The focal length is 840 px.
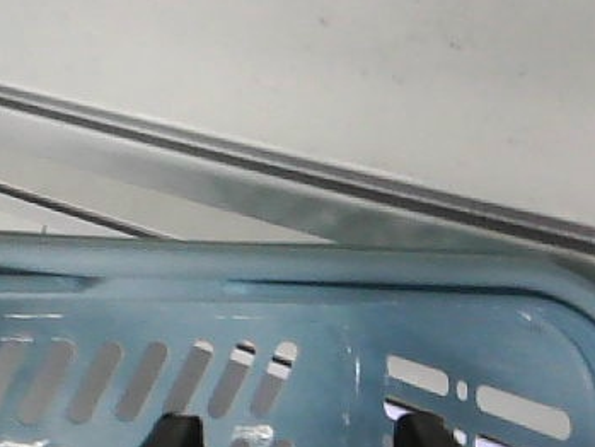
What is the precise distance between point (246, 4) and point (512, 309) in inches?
5.53

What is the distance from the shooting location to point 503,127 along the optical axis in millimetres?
246

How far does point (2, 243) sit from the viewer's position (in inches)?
7.53

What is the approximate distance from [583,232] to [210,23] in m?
0.147

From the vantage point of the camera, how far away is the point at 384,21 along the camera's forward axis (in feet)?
0.893

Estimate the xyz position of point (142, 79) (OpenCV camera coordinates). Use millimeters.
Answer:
(-55, -51, 300)

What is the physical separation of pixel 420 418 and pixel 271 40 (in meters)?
0.191

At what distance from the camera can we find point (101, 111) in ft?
1.001

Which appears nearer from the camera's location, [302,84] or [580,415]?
[580,415]

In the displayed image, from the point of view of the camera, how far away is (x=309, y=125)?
0.270 meters

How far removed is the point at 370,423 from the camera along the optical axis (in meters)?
0.275

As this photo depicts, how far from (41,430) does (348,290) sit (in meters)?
0.126

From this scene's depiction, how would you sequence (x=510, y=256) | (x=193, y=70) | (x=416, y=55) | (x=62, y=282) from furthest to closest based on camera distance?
1. (x=193, y=70)
2. (x=416, y=55)
3. (x=510, y=256)
4. (x=62, y=282)

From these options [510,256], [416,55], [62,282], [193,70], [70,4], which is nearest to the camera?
[62,282]

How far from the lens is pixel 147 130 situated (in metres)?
0.297

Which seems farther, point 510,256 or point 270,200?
point 270,200

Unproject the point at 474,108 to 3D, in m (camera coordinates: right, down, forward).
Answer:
(0.052, -0.034, 0.251)

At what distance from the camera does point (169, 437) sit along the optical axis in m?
0.109

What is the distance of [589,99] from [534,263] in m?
0.053

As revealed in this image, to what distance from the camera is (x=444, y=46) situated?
0.261 meters

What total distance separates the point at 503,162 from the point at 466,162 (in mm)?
11

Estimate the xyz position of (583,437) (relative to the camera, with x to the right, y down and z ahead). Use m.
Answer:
(0.080, 0.060, 0.233)

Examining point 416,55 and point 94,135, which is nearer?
point 416,55
